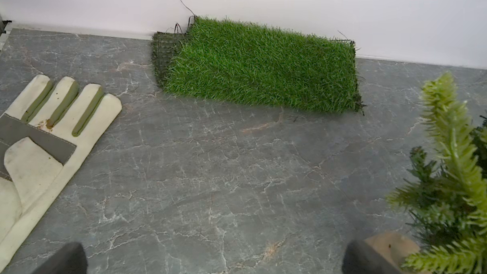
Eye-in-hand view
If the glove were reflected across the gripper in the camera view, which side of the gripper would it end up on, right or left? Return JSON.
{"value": "right"}

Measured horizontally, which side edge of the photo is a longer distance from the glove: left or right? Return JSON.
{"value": "right"}

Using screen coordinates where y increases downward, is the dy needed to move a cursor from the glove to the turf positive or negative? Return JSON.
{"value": "negative"}

